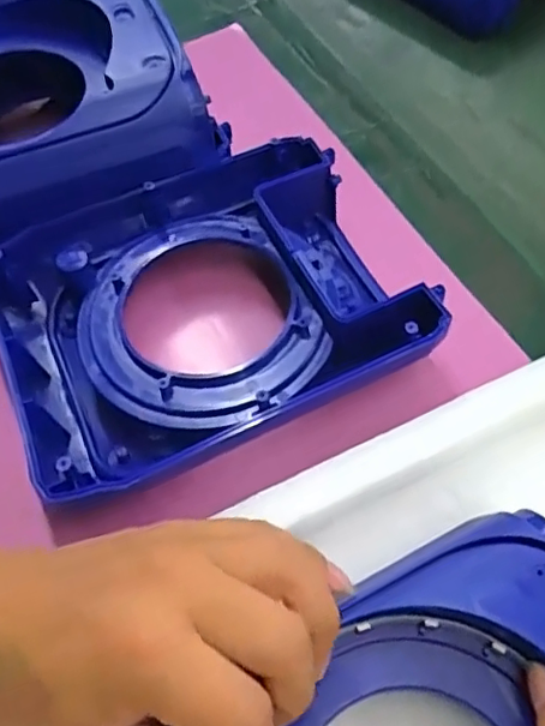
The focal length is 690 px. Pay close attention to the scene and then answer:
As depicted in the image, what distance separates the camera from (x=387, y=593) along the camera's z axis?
28.8cm

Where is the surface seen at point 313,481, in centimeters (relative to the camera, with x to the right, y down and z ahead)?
(2.0, 5.6, 32.9)

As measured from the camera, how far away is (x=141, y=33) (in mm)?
424

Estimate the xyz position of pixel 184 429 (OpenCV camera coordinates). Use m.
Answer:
(-0.045, 0.033, 0.357)

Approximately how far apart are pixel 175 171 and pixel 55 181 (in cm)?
7.0

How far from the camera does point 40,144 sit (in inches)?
15.41

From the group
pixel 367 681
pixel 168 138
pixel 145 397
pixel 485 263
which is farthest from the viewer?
pixel 485 263

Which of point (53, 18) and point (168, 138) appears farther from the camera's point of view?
point (53, 18)

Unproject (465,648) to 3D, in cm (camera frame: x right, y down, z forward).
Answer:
(7.9, 11.7, 28.7)

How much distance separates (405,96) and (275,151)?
18.0 cm

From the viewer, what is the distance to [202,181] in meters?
0.431

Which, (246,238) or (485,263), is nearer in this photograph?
(246,238)

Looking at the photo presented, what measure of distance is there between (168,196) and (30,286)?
99 mm

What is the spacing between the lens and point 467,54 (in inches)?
24.62

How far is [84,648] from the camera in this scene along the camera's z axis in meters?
0.228

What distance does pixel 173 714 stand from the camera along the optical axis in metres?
0.224

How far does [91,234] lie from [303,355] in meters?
0.155

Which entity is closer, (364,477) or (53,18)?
(364,477)

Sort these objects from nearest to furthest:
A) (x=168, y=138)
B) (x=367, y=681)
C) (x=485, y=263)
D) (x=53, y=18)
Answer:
(x=367, y=681) → (x=168, y=138) → (x=53, y=18) → (x=485, y=263)

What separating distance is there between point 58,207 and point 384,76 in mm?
318

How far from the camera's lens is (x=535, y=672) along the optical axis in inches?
10.36

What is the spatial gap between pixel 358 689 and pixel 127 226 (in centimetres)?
28.9

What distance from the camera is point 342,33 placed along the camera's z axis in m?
0.625
